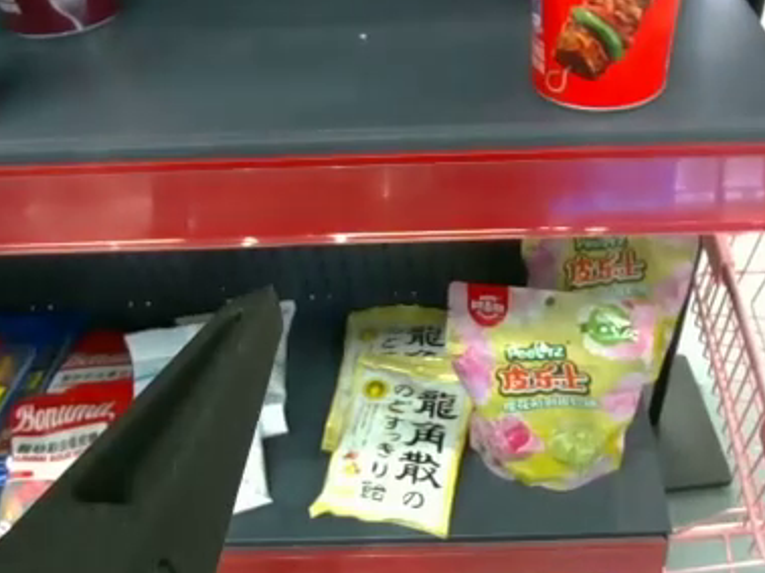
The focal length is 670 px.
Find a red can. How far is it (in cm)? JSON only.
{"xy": [602, 7], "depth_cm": 27.5}
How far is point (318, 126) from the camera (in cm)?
30.5
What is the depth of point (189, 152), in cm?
30.0
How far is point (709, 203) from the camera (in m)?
0.306
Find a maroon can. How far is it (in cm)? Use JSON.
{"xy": [59, 1], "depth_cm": 38.0}
